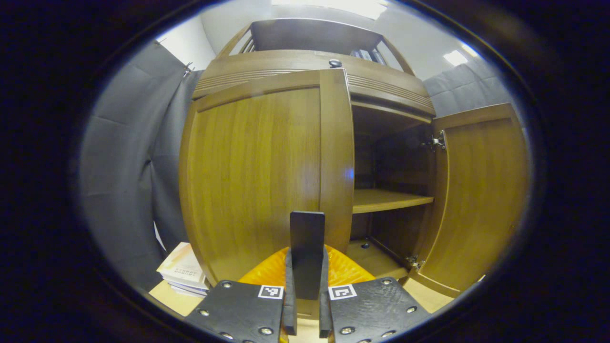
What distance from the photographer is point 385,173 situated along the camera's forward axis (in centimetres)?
56.8

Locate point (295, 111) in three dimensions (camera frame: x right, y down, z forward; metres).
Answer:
(-0.010, -0.088, 0.174)

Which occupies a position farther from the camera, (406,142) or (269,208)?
(406,142)

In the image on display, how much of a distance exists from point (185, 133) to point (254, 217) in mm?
216

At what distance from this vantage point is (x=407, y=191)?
418mm

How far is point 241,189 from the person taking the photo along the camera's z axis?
18.6cm

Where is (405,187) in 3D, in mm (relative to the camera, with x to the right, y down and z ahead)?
(343, 51, 434)

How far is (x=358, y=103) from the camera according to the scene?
0.888 ft

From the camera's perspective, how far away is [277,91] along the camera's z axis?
0.177 metres

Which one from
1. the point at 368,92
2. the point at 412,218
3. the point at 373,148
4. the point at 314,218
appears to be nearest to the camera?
the point at 314,218

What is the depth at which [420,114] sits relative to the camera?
0.928ft

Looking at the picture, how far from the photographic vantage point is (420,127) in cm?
33.4

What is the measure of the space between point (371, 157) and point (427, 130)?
355 millimetres

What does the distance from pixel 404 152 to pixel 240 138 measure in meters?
0.495

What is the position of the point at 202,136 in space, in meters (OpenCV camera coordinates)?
(-0.165, -0.069, 0.202)

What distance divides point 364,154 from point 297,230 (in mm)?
625

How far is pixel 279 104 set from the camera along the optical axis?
0.177 m

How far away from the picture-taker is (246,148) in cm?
18.6

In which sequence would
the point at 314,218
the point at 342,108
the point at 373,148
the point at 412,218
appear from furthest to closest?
the point at 373,148 → the point at 412,218 → the point at 342,108 → the point at 314,218

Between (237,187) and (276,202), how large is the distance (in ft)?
0.194

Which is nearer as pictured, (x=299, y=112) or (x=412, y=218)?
(x=299, y=112)

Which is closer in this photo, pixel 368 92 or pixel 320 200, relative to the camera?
pixel 320 200

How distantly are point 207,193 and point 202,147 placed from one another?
82 mm
